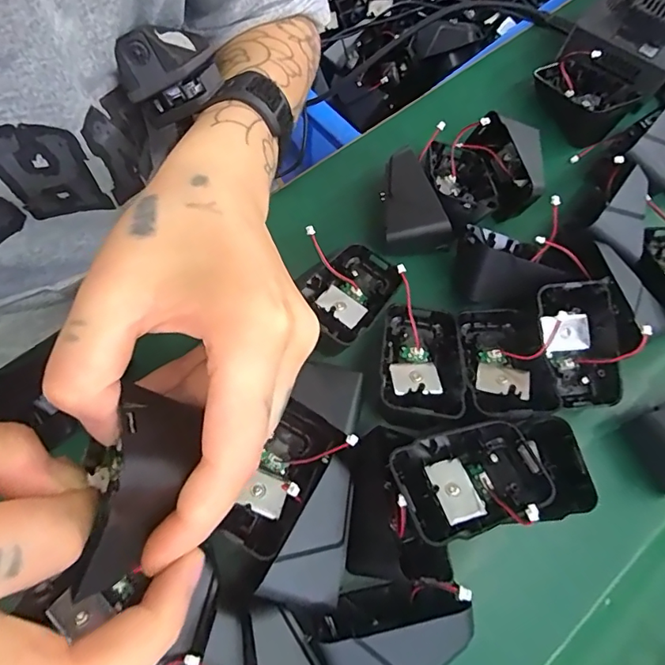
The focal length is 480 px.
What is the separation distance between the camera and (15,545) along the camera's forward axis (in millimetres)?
130

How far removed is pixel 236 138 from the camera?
204mm

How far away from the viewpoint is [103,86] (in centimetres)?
20.6

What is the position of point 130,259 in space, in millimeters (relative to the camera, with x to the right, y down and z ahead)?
(-67, -25, 152)

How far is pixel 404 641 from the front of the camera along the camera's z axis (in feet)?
0.745

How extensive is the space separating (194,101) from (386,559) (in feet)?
0.764

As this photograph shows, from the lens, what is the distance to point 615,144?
0.351m

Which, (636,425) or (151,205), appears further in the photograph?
(636,425)

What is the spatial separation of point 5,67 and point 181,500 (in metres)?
0.170

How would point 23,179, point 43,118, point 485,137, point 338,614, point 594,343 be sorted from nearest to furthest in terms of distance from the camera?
point 43,118, point 23,179, point 338,614, point 594,343, point 485,137

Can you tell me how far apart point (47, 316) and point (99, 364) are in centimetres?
26.7

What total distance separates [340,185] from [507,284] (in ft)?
0.436

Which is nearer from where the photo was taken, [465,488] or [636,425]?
[465,488]

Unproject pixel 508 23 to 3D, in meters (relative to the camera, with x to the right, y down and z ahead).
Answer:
(0.199, -0.356, 0.510)

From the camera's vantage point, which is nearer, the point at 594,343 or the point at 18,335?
the point at 594,343

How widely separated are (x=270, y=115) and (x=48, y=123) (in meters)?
0.101

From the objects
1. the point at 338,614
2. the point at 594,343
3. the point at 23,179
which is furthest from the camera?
the point at 594,343

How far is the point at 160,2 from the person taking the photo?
0.661 feet

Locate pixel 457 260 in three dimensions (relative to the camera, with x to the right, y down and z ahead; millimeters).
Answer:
(78, -49, 306)

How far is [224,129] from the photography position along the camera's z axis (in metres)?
0.203

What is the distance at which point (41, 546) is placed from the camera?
0.445 ft

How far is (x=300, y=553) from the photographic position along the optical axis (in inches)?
9.25

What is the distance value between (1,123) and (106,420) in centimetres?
13.9
